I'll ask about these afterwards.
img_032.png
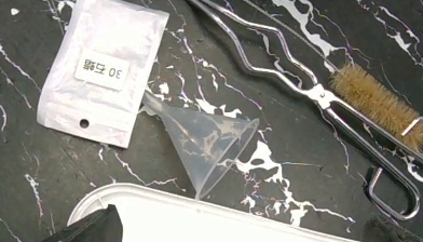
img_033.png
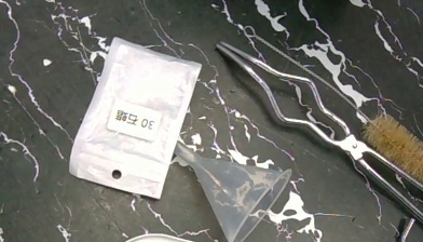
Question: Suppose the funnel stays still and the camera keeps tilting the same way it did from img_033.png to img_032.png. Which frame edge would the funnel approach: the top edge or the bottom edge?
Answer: the top edge

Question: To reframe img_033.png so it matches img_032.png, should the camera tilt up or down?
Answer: down

